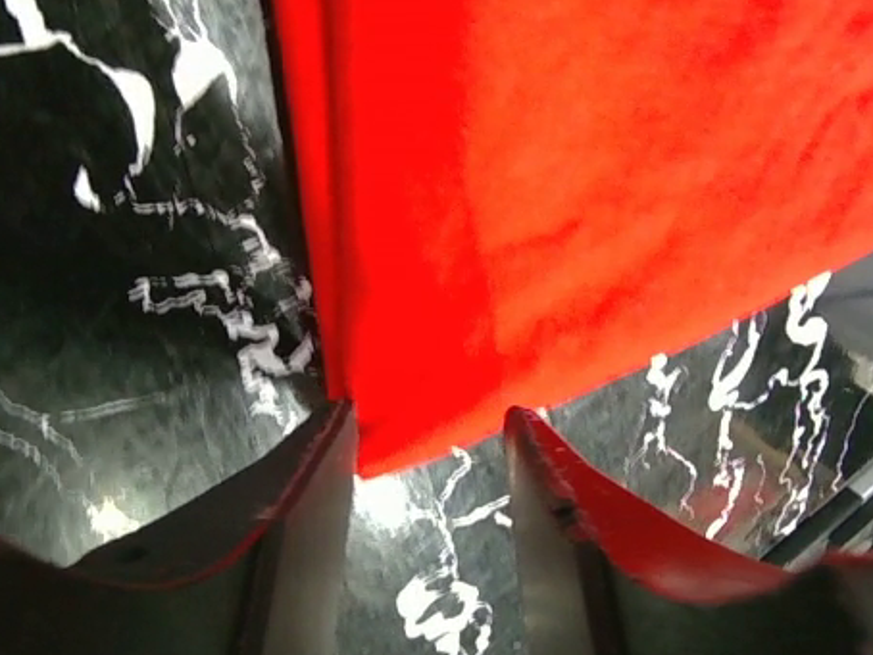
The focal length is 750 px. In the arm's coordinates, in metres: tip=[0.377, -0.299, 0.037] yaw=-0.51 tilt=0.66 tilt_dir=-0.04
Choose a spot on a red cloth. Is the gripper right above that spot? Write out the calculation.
Red cloth: at (610, 97)
Going straight down, the gripper lands at: (401, 394)
Gap right in the image ≈ 0.048 m
Gap up in the image ≈ 0.056 m
Image right, in the arm's axes = (cos(yaw), sin(yaw)) = (cos(-0.51), sin(-0.51)) = (0.873, -0.488)
Image up, in the arm's axes = (-sin(yaw), cos(yaw)) = (0.488, 0.873)
Move = gap right · image right + gap up · image up = 0.048 · (0.873, -0.488) + 0.056 · (0.488, 0.873) = (0.069, 0.025) m
New position = tip + move = (0.377, -0.299) + (0.069, 0.025) = (0.446, -0.274) m
Distance to move = √(0.069² + 0.025²) = 0.073 m
Lined up (within 0.02 m)? 0.073 ≥ 0.02, so no
